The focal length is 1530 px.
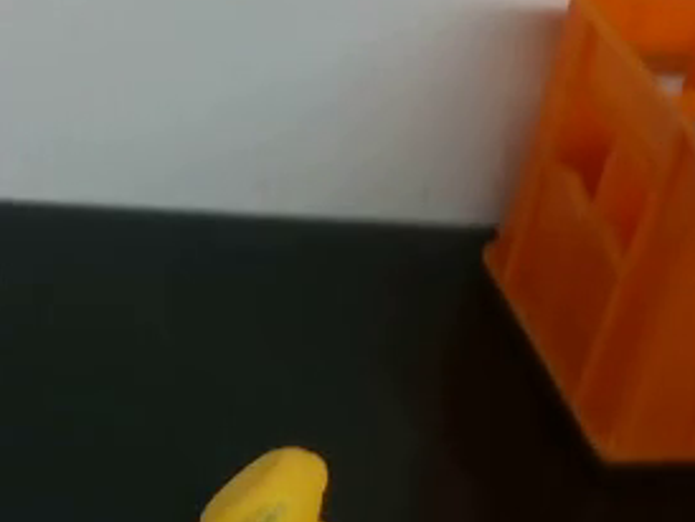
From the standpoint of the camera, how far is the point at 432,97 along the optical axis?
2.183ft

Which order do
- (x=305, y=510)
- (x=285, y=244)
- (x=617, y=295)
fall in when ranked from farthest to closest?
(x=285, y=244) → (x=617, y=295) → (x=305, y=510)

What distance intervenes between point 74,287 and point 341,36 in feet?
0.49

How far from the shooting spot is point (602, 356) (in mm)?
578

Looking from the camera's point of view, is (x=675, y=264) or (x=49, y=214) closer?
(x=675, y=264)

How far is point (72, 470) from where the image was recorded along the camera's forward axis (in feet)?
1.71

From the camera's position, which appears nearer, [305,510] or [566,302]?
[305,510]

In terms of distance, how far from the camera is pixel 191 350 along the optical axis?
1.935 feet

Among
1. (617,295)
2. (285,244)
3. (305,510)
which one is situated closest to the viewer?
(305,510)

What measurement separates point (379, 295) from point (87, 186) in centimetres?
13.3

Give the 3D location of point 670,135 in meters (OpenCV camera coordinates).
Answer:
(0.111, -0.043, 0.529)

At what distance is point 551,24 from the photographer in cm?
65.7

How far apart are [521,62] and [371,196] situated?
0.293 ft

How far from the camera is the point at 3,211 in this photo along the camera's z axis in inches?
25.22

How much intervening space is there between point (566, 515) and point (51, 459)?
0.19 metres

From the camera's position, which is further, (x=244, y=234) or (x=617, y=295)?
(x=244, y=234)

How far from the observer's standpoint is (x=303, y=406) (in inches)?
22.72

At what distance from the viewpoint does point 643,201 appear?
22.61 inches

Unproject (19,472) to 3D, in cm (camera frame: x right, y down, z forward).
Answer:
(-11.1, 7.1, 51.3)

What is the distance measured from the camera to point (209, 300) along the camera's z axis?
0.62 metres

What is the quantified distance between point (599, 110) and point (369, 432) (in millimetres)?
160

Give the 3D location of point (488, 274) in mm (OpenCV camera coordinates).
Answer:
(63, 6, 685)

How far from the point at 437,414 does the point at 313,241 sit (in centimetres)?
11.9
